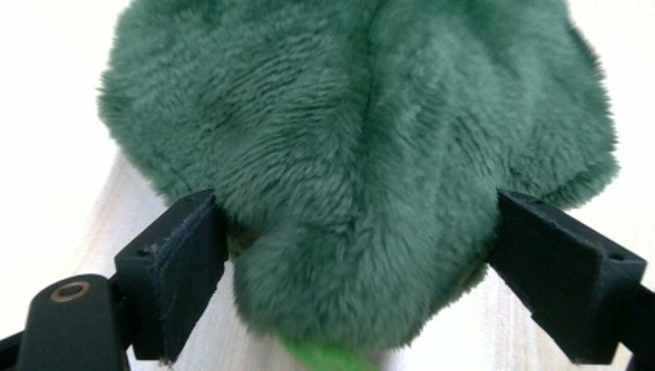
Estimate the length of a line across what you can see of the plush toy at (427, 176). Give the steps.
Actual size ~ 12.6 cm
Opposite edges: (147, 176), (612, 176)
Apparent size = 612 - 147 = 465 px
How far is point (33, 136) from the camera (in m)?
0.143
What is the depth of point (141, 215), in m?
0.137
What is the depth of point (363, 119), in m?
0.076
